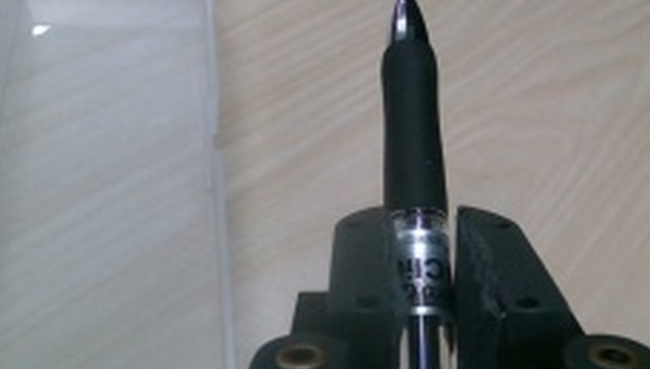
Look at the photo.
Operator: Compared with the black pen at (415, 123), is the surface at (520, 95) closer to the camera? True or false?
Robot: false
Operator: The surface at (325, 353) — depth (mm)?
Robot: 73 mm
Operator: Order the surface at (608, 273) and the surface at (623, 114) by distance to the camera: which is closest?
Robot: the surface at (608, 273)
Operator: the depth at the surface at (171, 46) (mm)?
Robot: 236 mm
